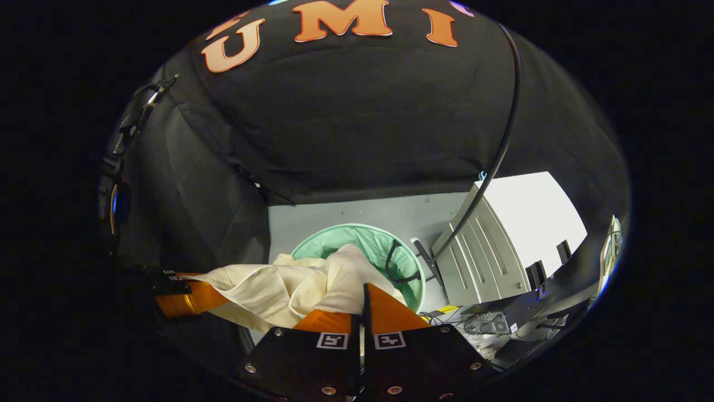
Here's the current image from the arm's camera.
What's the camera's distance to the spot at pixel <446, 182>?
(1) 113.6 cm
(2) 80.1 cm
1
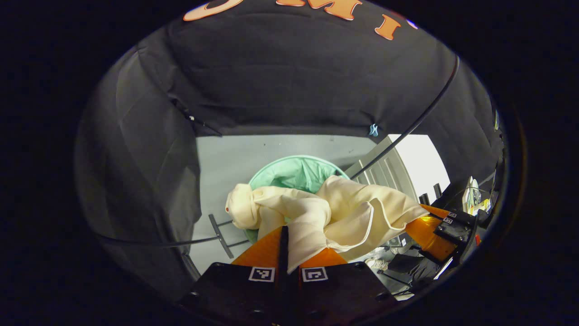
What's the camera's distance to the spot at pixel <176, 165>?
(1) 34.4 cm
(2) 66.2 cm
2
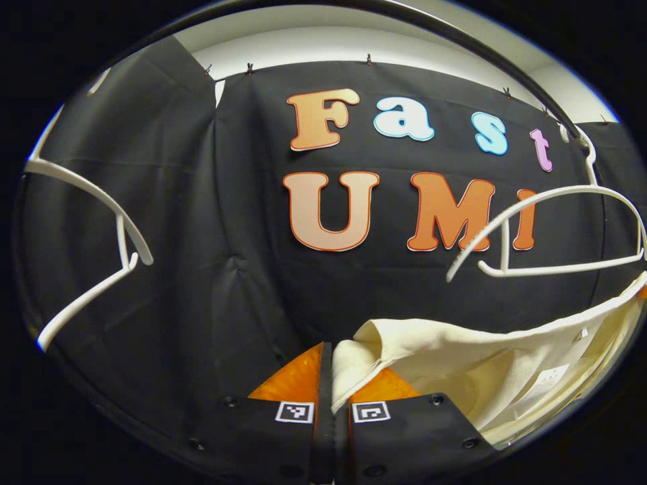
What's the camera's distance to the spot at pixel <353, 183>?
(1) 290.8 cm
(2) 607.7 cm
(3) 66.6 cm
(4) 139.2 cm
3
